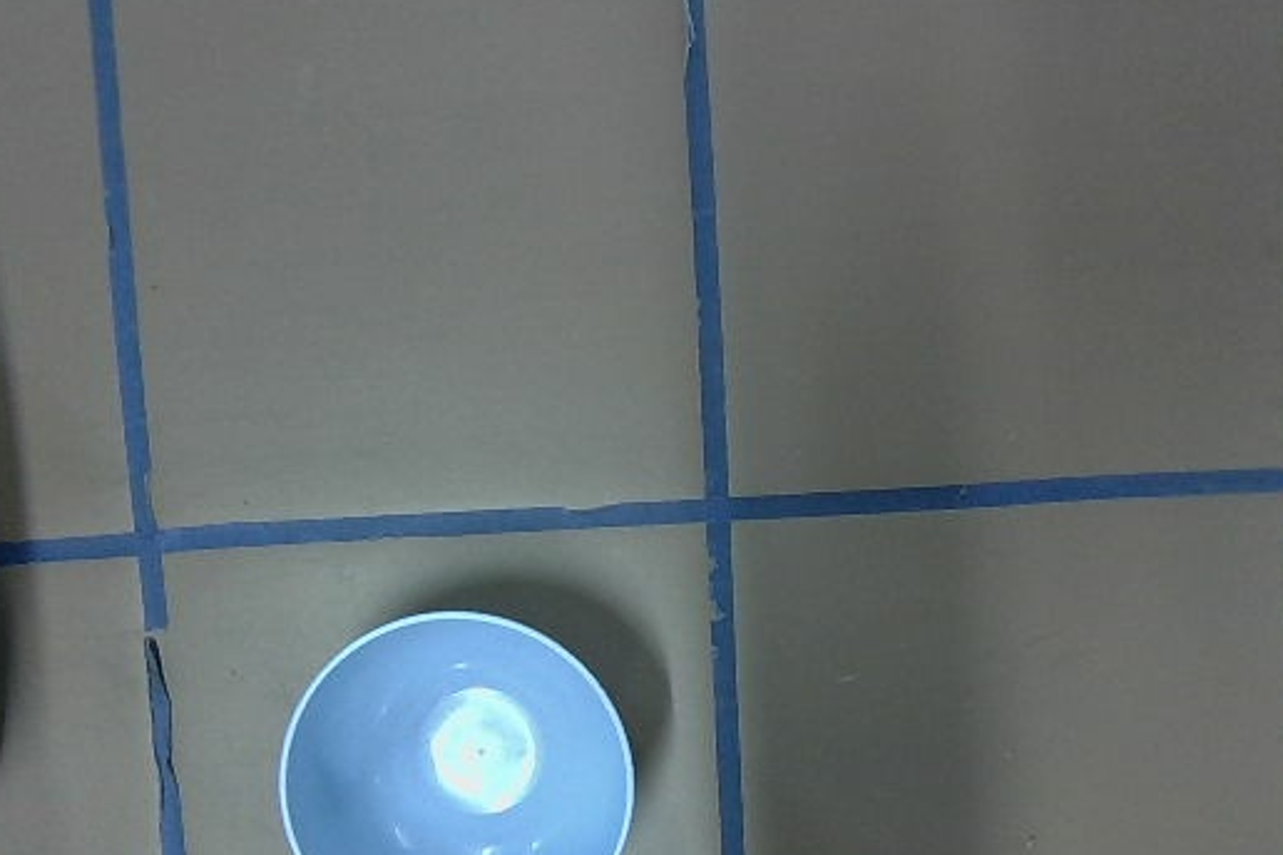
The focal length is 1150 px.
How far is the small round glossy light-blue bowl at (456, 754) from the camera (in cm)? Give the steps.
Actual span ≈ 13.6 cm
Opposite edges: (296, 714), (619, 850)
Span in the image = sqrt((619 - 296)^2 + (850 - 714)^2) = 350 px
Distance from the camera = focal length * actual span / span in the image = 1150 * 13.6 / 350 = 44.7 cm
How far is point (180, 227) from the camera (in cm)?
47.5
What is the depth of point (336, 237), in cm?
47.3
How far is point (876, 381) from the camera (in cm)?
47.3
